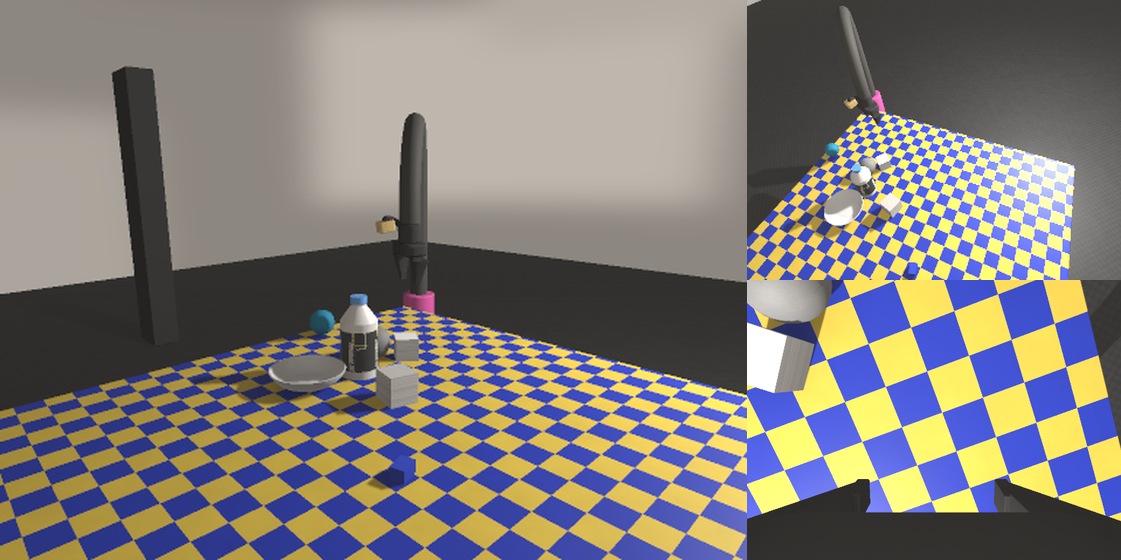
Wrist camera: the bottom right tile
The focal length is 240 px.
How far is the point at <1014, 292> from me, looking through this camera (mm)? 220
Checking: how far is the block at <776, 360> from my camera right now (mm)? 183
Is the point at <1097, 300> farther from the camera than the point at <905, 323>, or is it the other way around? point at <1097, 300>
Distance of the point at <753, 490> from the lens (mm)? 247
